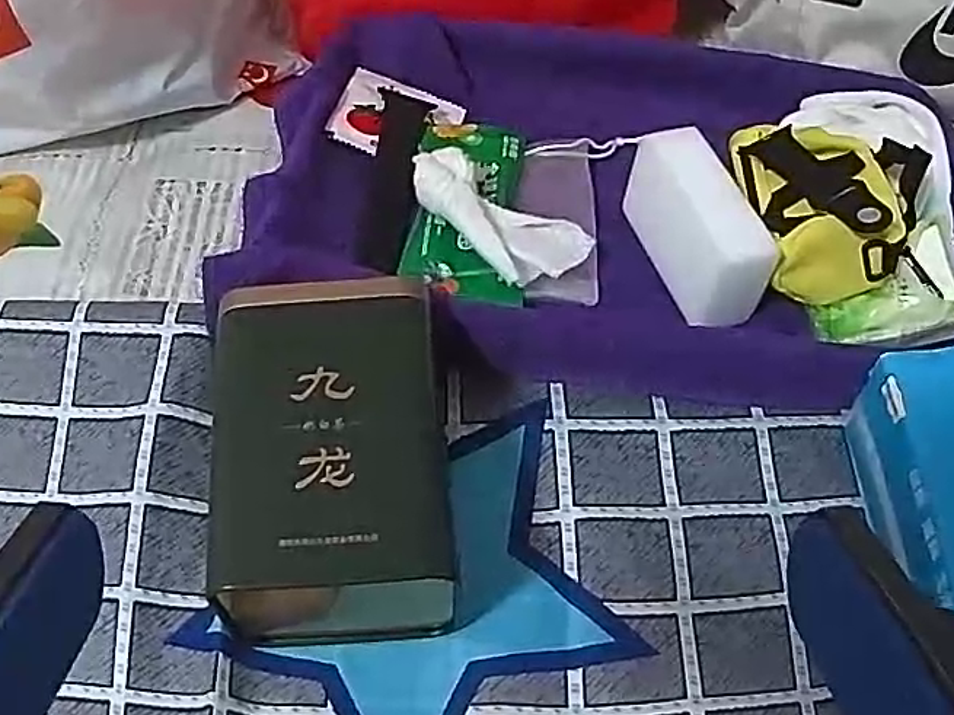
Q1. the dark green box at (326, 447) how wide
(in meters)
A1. It's about 0.08 m across.

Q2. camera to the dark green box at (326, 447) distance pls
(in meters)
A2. Maybe 0.29 m.

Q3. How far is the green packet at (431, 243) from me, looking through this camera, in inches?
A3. The camera is 16 in from the green packet at (431, 243).

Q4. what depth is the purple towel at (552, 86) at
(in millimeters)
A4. 493 mm or so.

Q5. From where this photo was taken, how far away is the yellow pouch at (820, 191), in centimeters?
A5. I'd estimate 37 cm.

